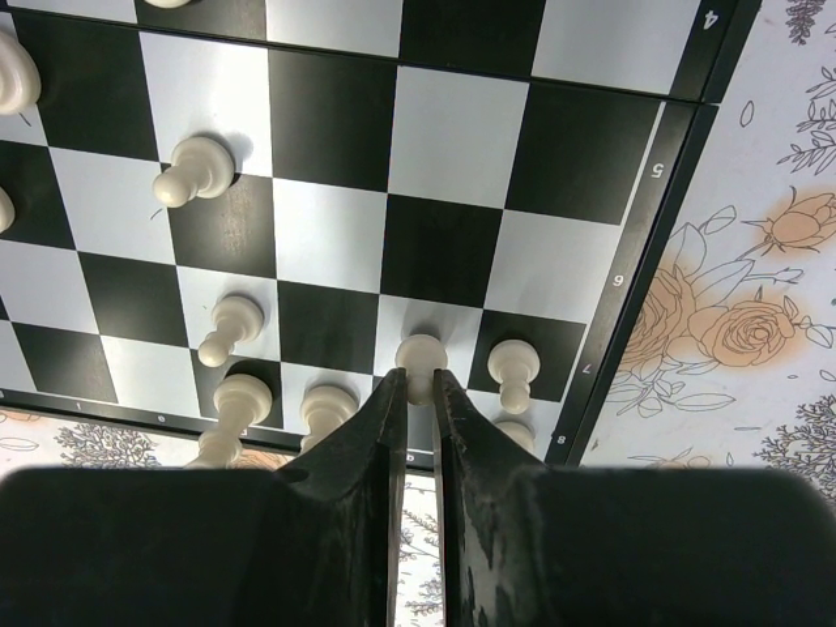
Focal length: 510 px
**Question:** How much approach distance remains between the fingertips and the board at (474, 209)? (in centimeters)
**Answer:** 3.0cm from the fingertips.

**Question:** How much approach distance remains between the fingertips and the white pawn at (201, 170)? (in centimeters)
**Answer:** 3.0cm from the fingertips.

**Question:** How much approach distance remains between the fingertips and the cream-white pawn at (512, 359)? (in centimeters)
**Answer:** 0.9cm from the fingertips.

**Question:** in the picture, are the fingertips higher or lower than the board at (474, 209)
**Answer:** In the picture, the fingertips appear lower than the board at (474, 209).

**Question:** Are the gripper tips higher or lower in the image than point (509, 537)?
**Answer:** The gripper tips are higher in the image.

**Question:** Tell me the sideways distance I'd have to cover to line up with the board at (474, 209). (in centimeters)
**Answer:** My estimate is 1.6cm to the right.

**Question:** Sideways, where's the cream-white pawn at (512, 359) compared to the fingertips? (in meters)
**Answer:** Should be 0.029m to the right.

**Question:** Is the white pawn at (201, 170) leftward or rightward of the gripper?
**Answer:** Left.

